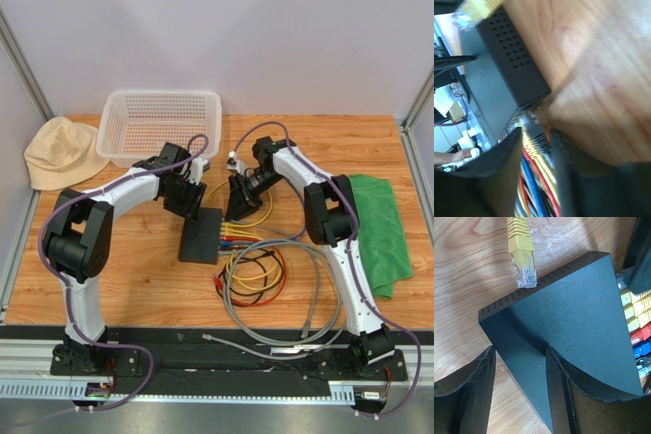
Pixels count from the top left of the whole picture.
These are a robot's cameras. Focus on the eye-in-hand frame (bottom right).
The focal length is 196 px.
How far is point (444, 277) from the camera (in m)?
0.139
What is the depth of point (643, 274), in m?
0.130
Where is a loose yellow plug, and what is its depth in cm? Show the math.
Position in the image: (521, 262)
Edge pixels: (509, 253), (533, 251)
Apparent span = √((533 − 509)² + (253 − 251)²) = 24 px
Physical span ≈ 1.4 cm
Depth = focal length × physical span / apparent span = 196 × 1.4 / 24 = 11.4 cm
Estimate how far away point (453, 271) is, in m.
0.139
